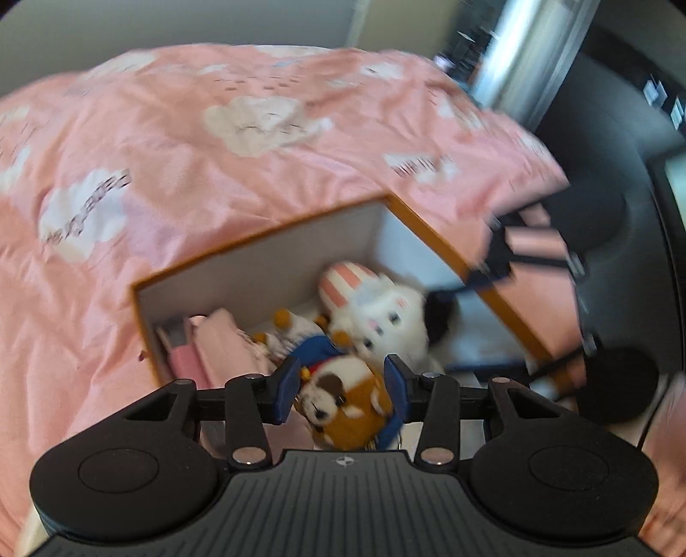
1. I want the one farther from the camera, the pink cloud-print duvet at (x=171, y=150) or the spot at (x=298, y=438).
The pink cloud-print duvet at (x=171, y=150)
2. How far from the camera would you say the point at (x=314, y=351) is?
22.6cm
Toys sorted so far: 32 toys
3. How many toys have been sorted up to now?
So far, 32 toys have been sorted.
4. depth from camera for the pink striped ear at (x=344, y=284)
26.8cm
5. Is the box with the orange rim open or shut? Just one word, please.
Open
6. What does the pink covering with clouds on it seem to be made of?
Soft fabric
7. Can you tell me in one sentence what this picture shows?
A black gripper is held over an orange-rimmed white box of small plush toys, with pink cloud-print bedding behind it.
